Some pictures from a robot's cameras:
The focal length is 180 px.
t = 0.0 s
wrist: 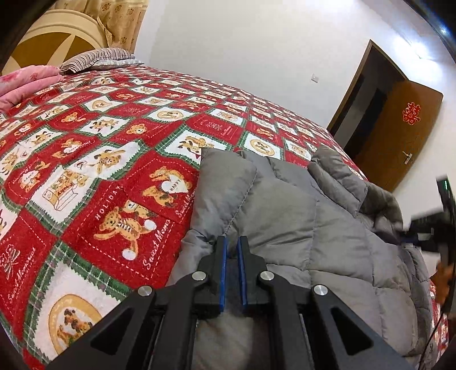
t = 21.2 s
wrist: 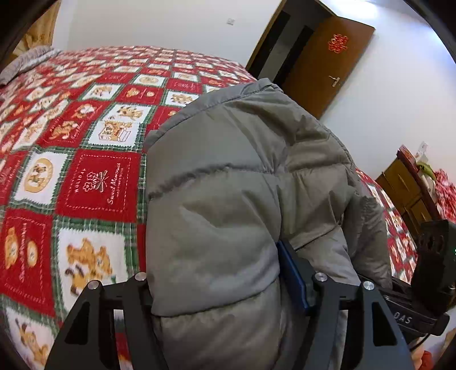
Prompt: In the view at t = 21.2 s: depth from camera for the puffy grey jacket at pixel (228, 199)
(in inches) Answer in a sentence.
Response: The puffy grey jacket at pixel (228, 199) is at a depth of 3.5 inches.

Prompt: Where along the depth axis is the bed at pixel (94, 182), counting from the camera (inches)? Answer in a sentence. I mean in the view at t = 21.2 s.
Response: Relative to the camera, the bed at pixel (94, 182) sits at a depth of 5.1 inches.

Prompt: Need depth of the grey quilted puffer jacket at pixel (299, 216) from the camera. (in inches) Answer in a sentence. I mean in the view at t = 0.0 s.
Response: Relative to the camera, the grey quilted puffer jacket at pixel (299, 216) sits at a depth of 6.2 inches.

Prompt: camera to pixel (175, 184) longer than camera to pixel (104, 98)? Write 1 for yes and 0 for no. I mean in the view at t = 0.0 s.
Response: 0

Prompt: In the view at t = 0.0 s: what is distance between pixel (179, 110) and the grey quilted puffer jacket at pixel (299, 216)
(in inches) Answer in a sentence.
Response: From pixel (179, 110) to the grey quilted puffer jacket at pixel (299, 216) it is 12.8 inches.

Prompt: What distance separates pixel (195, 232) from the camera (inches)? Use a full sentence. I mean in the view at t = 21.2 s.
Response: The distance between the camera and pixel (195, 232) comes out to 3.1 inches.

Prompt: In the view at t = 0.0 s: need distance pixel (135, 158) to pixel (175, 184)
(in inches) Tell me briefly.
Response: The distance from pixel (135, 158) to pixel (175, 184) is 2.4 inches.

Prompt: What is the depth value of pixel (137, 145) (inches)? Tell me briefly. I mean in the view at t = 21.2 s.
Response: The camera sees pixel (137, 145) at a depth of 7.0 inches.

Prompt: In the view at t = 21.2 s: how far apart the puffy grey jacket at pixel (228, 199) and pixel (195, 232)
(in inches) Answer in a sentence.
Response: The actual distance between the puffy grey jacket at pixel (228, 199) and pixel (195, 232) is close to 0.9 inches.

